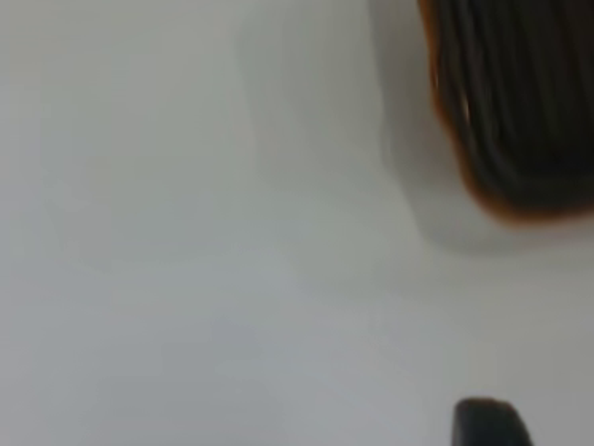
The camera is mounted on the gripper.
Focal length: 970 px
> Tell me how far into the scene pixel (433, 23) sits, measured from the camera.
~52.4 cm.
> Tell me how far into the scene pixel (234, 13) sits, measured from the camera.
~63.8 cm.
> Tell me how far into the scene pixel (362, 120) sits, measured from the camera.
~62.5 cm.
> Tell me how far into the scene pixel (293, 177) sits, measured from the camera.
~61.4 cm.
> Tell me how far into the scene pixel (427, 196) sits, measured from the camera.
~61.5 cm.
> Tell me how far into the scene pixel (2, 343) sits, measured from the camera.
~58.1 cm.
